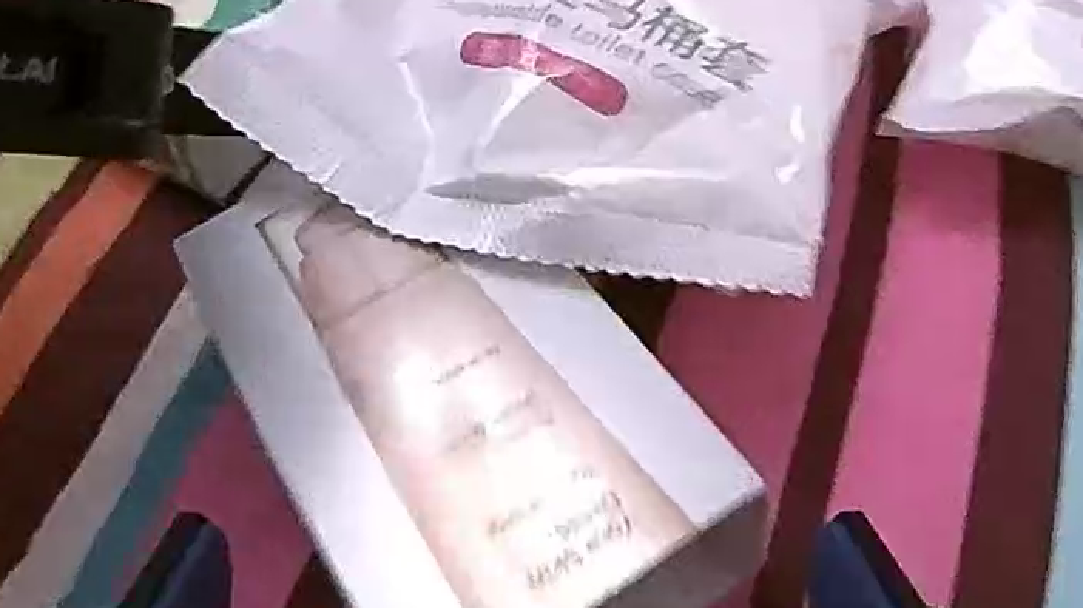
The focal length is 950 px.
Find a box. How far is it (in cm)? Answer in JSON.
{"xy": [519, 505], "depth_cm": 9.9}
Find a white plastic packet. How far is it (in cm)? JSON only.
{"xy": [603, 79], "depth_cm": 13.4}
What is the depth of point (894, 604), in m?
0.092
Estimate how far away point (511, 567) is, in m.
0.095
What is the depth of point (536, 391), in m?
0.109
